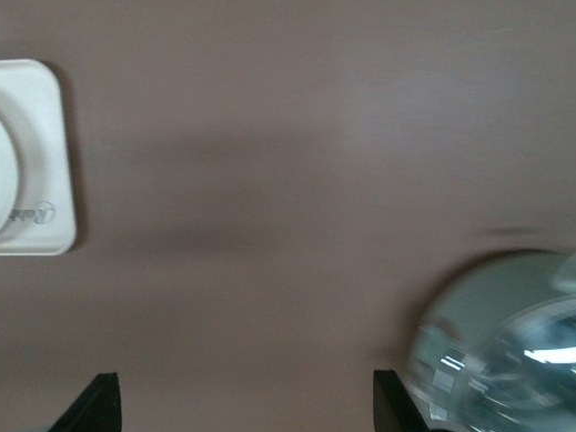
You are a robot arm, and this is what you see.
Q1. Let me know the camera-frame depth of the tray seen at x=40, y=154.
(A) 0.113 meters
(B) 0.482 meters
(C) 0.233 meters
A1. B

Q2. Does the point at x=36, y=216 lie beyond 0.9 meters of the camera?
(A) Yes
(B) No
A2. B

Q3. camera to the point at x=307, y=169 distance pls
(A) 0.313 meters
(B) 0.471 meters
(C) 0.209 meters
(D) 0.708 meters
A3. B

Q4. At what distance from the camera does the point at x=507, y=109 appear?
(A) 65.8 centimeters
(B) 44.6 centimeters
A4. B

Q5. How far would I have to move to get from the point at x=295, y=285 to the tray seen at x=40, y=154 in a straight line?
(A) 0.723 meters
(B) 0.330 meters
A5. B

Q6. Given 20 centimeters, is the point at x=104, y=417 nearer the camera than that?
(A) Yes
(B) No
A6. A

